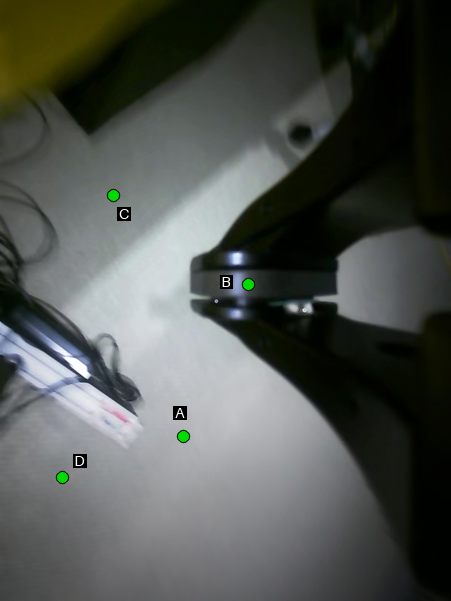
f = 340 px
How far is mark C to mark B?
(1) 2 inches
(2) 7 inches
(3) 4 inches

2

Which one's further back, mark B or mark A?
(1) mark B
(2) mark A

2

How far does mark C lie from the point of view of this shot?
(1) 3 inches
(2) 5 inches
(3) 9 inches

3

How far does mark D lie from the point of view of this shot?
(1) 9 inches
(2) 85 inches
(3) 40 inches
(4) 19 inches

1

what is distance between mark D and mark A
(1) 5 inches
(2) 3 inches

2

